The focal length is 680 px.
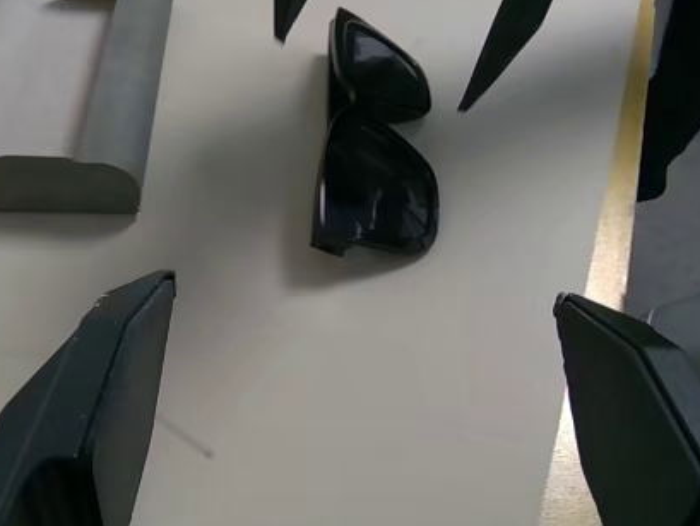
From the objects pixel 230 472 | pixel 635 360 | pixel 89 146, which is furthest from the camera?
pixel 89 146

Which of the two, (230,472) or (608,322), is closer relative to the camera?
(608,322)

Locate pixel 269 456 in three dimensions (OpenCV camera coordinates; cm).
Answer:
(-2.6, 6.1, 21.0)

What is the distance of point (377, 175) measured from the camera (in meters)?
0.276

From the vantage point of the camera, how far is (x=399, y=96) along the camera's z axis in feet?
1.031

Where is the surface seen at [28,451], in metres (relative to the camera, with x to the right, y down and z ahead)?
(-0.037, 0.022, 0.074)

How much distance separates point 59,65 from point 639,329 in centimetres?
29.8

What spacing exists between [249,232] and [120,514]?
0.605ft

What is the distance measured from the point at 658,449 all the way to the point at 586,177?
24.3cm

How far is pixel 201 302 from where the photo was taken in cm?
24.3

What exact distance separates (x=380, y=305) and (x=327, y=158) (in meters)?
0.064

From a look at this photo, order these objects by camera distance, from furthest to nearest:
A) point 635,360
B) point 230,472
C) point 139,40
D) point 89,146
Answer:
point 139,40
point 89,146
point 230,472
point 635,360

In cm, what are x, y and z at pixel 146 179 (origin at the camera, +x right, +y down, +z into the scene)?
(-8.6, -3.5, 27.8)

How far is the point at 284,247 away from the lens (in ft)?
0.870

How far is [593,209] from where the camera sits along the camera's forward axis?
30.2 cm

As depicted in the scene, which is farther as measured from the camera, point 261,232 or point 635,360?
point 261,232

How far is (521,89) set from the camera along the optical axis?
0.351m

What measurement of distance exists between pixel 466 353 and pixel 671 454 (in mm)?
159

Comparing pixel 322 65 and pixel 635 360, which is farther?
pixel 322 65

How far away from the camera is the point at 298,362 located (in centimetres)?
23.4

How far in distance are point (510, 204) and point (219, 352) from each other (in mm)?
144

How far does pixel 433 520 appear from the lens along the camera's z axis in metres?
0.206

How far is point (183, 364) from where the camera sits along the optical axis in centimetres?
22.7
